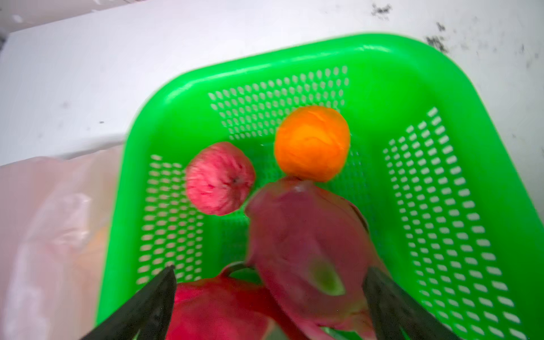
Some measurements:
lateral and vertical TCP move to the green basket at 429,178:
5 in right, 0 in up
nearest to tool tip (the dragon fruit at 312,254 vs the orange ball at 312,135):
the dragon fruit
the green basket at 429,178 approach-axis distance ahead of gripper:
3 in
